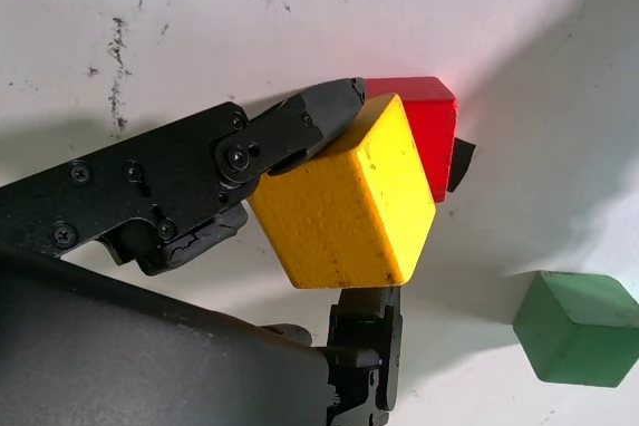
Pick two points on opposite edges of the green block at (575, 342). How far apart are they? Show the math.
Real span: about 6.6 cm
Opposite edges: (573, 384), (580, 274)
Span in pixels = sqrt((580 - 573)^2 + (384 - 274)^2) = 110 px
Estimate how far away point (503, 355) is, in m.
0.304
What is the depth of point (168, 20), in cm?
21.3
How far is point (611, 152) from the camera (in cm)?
23.0
